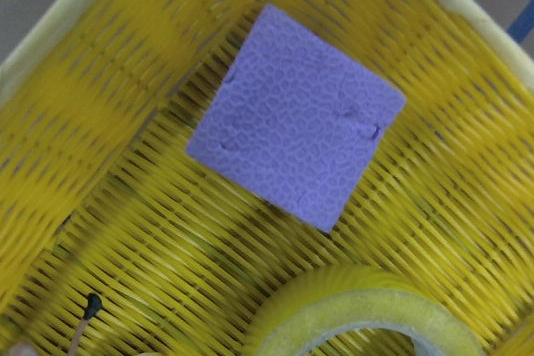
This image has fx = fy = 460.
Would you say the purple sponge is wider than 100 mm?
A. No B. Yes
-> A.
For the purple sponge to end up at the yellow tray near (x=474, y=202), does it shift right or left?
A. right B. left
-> A.
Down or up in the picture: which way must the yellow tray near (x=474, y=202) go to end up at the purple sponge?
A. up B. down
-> A.
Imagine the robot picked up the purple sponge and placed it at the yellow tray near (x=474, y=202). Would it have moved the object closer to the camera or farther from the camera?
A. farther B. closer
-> A.
